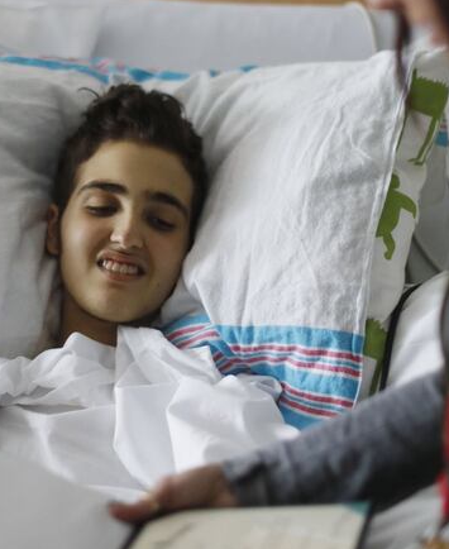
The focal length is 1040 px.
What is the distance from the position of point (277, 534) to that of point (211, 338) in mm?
568

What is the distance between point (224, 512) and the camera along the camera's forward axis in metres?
0.83

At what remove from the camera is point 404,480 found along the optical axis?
89 centimetres

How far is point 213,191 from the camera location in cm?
148

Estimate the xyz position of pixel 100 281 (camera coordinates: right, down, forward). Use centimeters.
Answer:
(-17, 1, 139)

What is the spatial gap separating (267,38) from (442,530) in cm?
119

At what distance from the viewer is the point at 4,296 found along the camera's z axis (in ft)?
4.52

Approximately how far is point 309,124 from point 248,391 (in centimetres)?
38

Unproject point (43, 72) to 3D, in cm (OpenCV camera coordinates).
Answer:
(-27, -31, 157)

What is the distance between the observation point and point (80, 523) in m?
0.80

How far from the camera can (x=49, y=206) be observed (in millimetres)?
1512

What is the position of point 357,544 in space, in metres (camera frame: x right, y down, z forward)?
(0.10, 0.20, 0.77)

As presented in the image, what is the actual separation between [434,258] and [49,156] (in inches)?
23.1

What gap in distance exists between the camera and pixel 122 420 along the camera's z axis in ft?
3.95

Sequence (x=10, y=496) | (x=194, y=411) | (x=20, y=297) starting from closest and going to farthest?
(x=10, y=496)
(x=194, y=411)
(x=20, y=297)

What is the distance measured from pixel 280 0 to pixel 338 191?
1094 mm

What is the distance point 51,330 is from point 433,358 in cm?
55

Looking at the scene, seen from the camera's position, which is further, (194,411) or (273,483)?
(194,411)

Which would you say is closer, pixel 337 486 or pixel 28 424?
pixel 337 486

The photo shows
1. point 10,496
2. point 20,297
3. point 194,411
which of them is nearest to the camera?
point 10,496

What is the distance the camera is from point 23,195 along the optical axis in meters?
1.47

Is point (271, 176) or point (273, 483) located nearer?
point (273, 483)

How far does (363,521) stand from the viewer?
805mm
